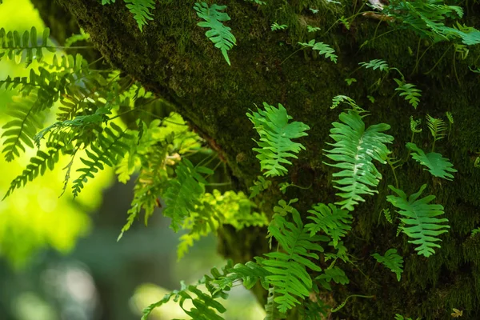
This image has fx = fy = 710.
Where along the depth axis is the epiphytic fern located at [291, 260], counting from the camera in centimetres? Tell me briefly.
Maybe 107.0 cm.
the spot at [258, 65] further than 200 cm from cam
Nope.
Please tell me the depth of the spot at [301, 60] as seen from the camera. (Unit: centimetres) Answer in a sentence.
I'd say 118.1 cm.
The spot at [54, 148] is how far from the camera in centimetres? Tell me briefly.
Estimated at 125.5 cm.
